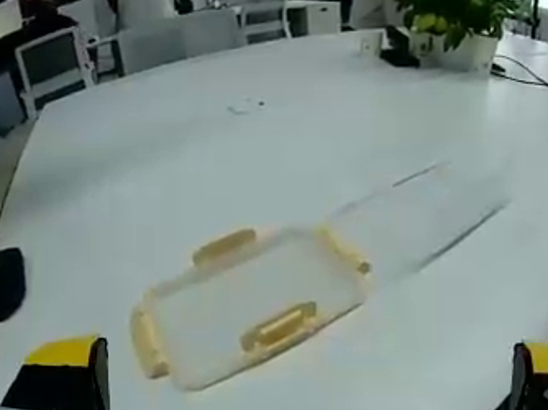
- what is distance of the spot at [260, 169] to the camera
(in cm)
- 44.6cm
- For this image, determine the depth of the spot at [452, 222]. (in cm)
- 32.6cm
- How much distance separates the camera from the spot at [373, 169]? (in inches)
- 16.6in
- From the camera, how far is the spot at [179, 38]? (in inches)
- 42.9in
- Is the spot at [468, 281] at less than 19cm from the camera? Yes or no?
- no
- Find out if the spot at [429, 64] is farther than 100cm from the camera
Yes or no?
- no
